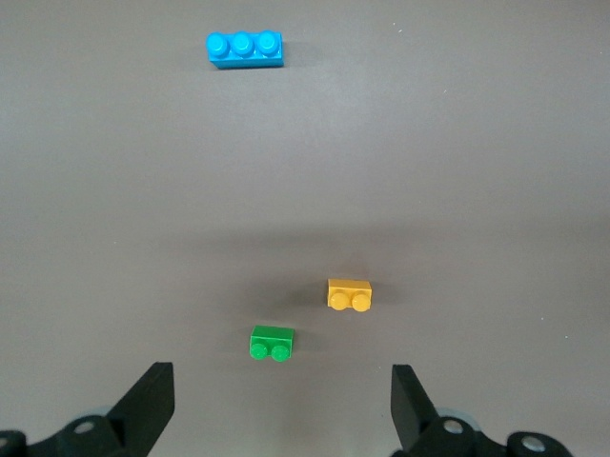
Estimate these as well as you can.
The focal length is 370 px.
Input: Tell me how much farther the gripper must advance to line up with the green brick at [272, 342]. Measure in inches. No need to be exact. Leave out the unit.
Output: 15
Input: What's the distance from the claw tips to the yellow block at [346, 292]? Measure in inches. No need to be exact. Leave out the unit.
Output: 15
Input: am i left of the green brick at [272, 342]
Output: No.
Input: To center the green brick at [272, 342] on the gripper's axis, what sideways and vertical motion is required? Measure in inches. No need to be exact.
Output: 2 to the left, 5 down
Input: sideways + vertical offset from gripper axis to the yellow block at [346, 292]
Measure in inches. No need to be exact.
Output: 3 to the right, 2 down
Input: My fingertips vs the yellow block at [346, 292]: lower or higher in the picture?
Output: Lower.
